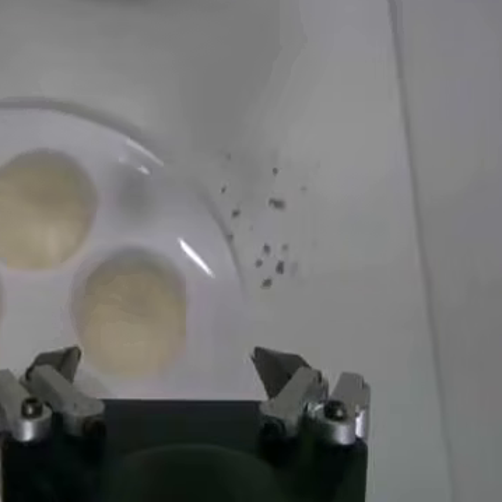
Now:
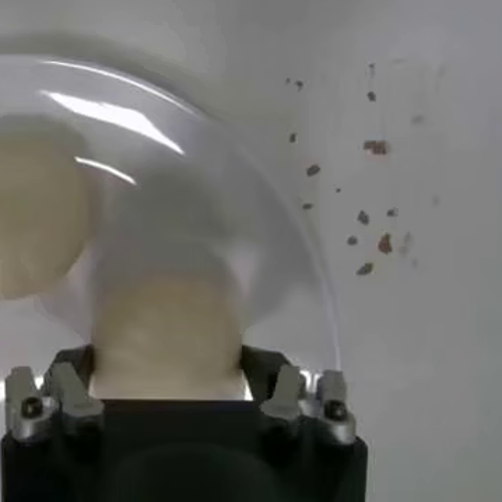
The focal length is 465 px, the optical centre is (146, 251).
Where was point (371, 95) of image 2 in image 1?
[275, 170]
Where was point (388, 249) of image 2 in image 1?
[282, 271]
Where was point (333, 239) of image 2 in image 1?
[246, 261]
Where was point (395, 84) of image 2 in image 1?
[289, 165]
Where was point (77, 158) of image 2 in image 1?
[84, 180]
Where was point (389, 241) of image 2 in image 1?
[283, 265]
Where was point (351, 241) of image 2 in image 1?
[258, 263]
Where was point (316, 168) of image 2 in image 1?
[238, 212]
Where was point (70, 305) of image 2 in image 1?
[65, 284]
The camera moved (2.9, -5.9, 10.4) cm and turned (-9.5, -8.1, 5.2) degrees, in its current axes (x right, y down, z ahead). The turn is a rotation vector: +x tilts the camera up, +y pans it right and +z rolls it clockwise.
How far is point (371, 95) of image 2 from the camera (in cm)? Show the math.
Same point in image 1: (275, 170)
Lens distortion: small
Without the rotation = (275, 170) rotated by (9.5, 8.1, -5.2) degrees = (345, 65)
Parallax in y = 65 - 95 = -30 px
Pixels from centre = 65 - 251 = -186 px
Depth = (focal length * move down - pixels from centre * move ahead) / parallax = (465 * (-5.9) - (-186) * 10.4) / (-30) = (-2743.5 - (-1934.4)) / (-30) = -809.1 / (-30) = 27.0 cm
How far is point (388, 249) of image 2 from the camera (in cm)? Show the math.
Same point in image 1: (282, 271)
Lens distortion: small
Without the rotation = (282, 271) rotated by (9.5, 8.1, -5.2) degrees = (356, 176)
Parallax in y = 176 - 249 = -73 px
Pixels from centre = 176 - 251 = -75 px
Depth = (focal length * move down - pixels from centre * move ahead) / parallax = (465 * (-5.9) - (-75) * 10.4) / (-73) = (-2743.5 - (-780)) / (-73) = -1963.5 / (-73) = 26.9 cm
